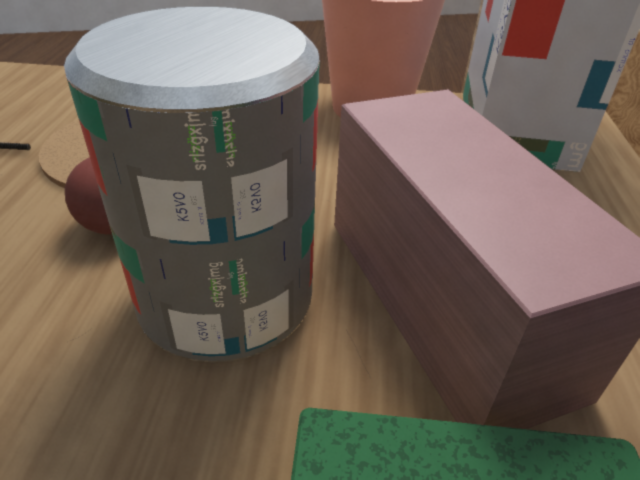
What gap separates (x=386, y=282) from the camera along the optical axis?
0.215m

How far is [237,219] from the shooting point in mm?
153

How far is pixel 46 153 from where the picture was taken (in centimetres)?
30.2

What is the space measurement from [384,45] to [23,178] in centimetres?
21.9

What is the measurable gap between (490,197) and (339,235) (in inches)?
3.96

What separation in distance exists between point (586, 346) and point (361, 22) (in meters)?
0.220

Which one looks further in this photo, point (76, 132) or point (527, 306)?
point (76, 132)

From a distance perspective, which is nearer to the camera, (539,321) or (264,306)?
(539,321)

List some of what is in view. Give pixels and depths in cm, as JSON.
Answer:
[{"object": "can", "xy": [205, 171], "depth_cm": 14.0}]

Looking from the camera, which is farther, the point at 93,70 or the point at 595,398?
the point at 595,398

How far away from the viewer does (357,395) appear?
0.189 m

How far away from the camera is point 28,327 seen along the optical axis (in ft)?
0.684

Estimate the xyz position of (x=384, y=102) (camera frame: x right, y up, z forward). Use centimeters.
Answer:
(2.8, 5.9, 22.3)

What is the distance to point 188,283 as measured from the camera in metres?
0.167

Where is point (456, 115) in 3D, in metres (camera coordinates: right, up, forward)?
(0.057, 0.052, 0.216)

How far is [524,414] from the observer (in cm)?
17.1

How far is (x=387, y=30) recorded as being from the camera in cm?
29.9

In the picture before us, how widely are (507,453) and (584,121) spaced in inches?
8.54
